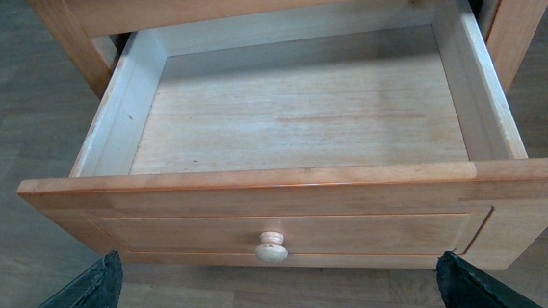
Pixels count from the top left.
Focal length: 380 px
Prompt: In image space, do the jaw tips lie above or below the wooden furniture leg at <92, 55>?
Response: Below

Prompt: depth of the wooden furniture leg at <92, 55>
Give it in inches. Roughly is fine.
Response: 16 inches

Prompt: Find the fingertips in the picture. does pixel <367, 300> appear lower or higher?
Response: Lower

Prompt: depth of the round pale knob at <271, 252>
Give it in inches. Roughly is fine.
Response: 11 inches

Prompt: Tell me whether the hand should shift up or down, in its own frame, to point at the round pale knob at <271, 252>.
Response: Down

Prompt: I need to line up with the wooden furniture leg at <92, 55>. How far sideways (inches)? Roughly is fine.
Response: 7 inches to the left

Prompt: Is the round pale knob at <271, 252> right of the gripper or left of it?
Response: Right

